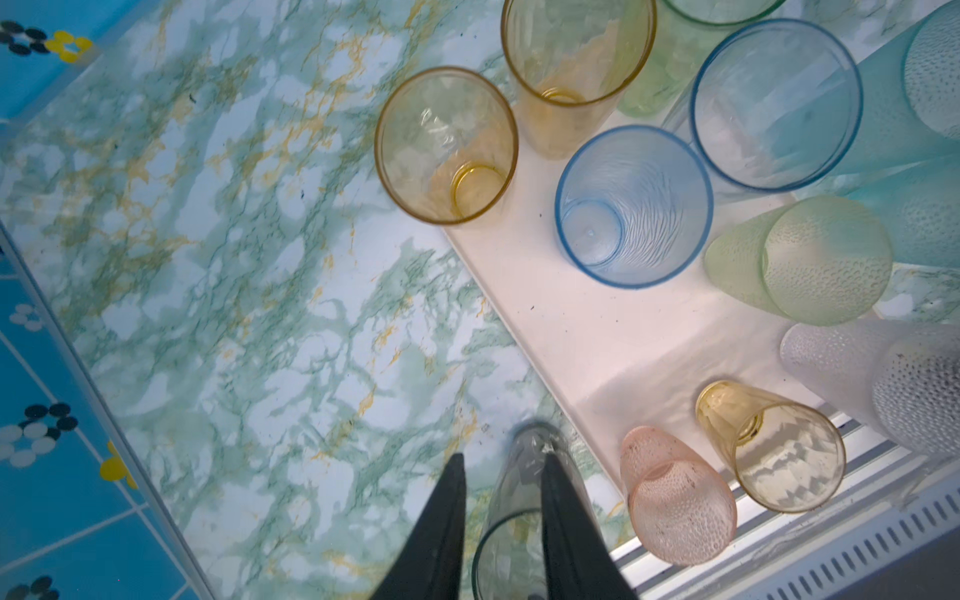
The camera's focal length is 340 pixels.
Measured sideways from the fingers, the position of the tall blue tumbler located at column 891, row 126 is 25 centimeters to the right.
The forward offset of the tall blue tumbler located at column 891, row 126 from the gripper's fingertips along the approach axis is 16 centimeters.
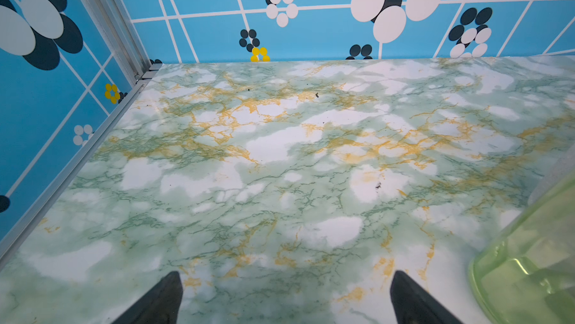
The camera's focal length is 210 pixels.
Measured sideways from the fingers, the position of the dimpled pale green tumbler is 14 centimeters to the right.
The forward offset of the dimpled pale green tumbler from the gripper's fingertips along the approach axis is 2 centimeters.
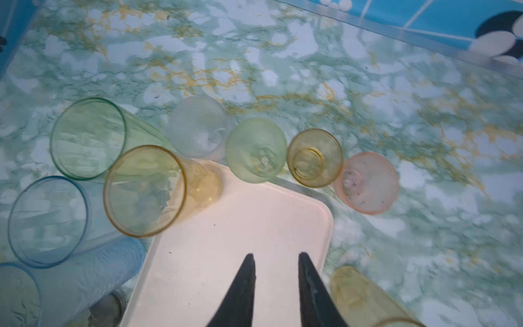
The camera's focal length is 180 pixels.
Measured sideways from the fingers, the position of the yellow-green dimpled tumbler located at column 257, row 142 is 2 centimeters to the left.
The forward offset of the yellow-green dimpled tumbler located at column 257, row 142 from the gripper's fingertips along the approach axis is 15 centimeters.
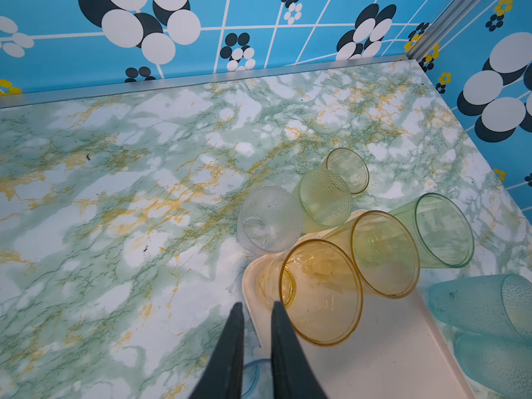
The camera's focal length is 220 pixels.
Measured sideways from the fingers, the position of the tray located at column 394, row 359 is 21 centimeters to the right.
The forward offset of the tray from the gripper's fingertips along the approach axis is 13 centimeters.
